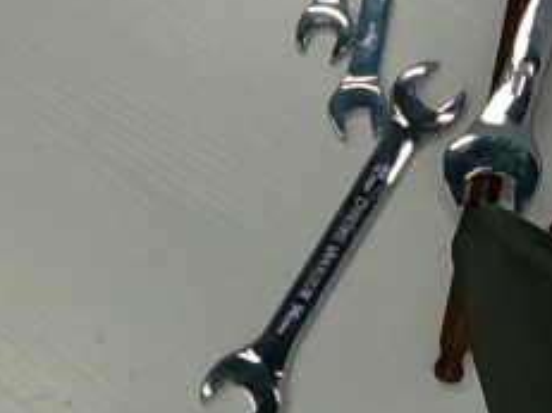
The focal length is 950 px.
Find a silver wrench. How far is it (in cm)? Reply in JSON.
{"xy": [259, 368], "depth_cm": 33.3}
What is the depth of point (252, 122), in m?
0.347
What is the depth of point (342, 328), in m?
0.330
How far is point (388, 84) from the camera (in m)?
0.337
